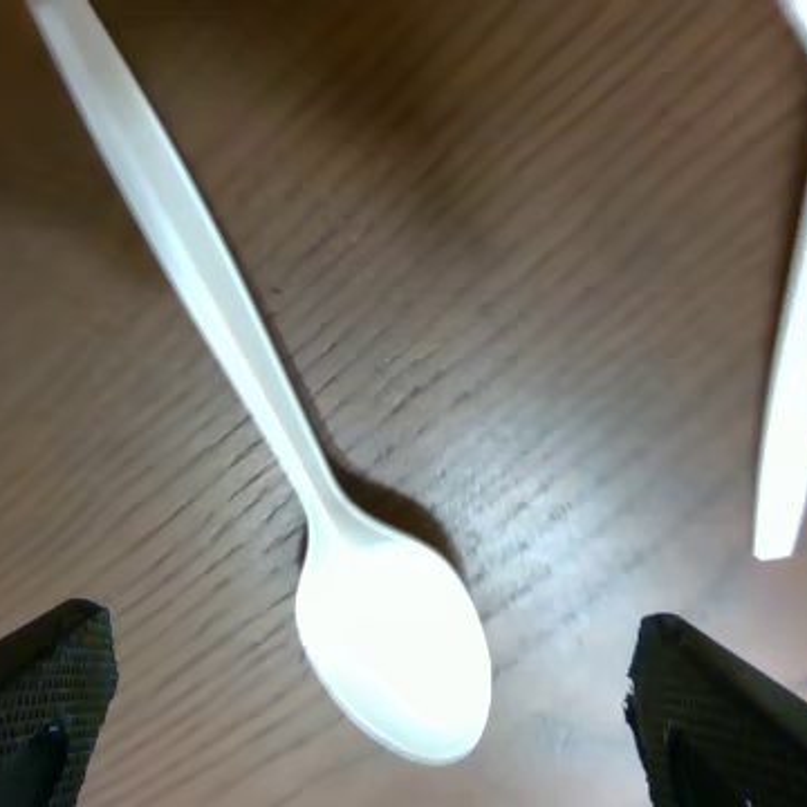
Input: Are my fingertips within 6 inches of the spoon @ x=386, y=617? Format: JSON
Output: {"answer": true}
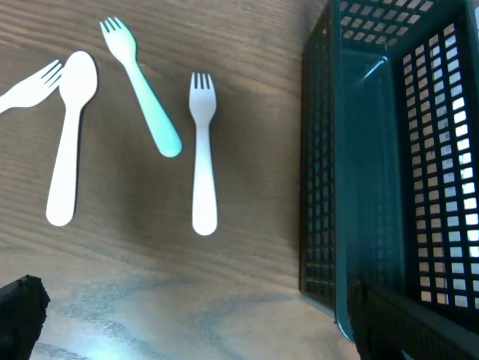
Input: Are my fingertips within 4 inches of the white fork @ x=203, y=101? Format: JSON
Output: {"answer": false}
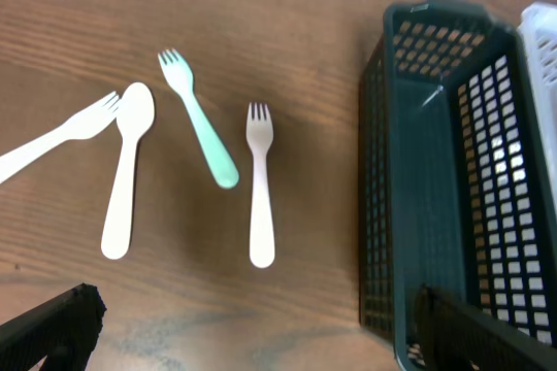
Input: Are my fingertips within 6 inches of the black basket @ x=459, y=235? Format: JSON
Output: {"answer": false}
